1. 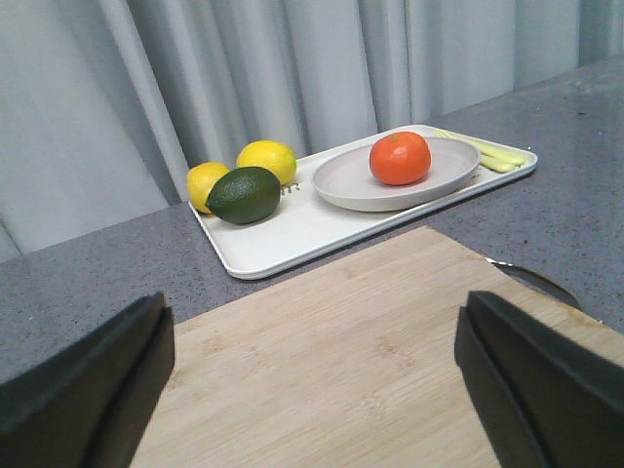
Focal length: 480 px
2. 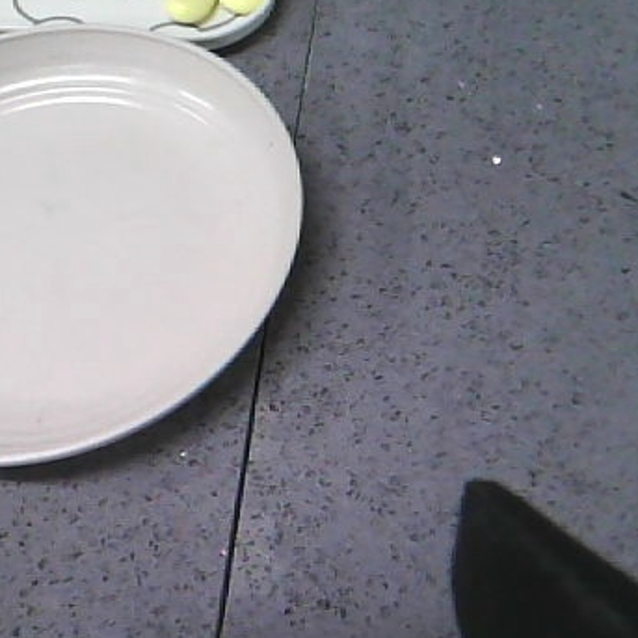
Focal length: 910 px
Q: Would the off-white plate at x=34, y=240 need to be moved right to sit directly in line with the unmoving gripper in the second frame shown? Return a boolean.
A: true
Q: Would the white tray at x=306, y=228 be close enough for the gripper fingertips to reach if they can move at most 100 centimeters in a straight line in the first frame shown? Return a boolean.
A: true
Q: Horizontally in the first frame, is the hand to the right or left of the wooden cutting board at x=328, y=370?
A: left
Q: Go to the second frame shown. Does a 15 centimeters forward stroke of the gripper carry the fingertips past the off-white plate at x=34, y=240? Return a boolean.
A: false
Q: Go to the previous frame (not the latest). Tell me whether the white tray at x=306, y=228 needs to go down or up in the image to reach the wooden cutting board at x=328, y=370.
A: down
